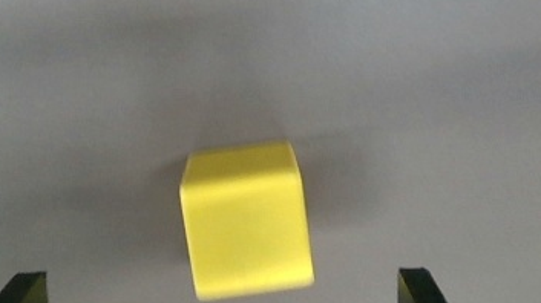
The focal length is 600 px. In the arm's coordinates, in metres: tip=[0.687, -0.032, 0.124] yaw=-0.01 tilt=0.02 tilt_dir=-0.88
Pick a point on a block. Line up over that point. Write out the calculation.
Block: at (247, 221)
Where the gripper would land: (232, 184)
Gap right in the image ≈ 0.006 m
Gap up in the image ≈ -0.016 m
Image right, in the arm's axes = (cos(yaw), sin(yaw)) = (cos(-0.01), sin(-0.01)) = (1.000, -0.010)
Image up, in the arm's axes = (-sin(yaw), cos(yaw)) = (0.010, 1.000)
Move = gap right · image right + gap up · image up = 0.006 · (1.000, -0.010) + (-0.016) · (0.010, 1.000) = (0.006, -0.016) m
New position = tip + move = (0.687, -0.032) + (0.006, -0.016) = (0.693, -0.048) m
Distance to move = √(0.006² + (-0.016)²) = 0.017 m
Already lined up (within 0.02 m)? 0.017 < 0.02, so yes
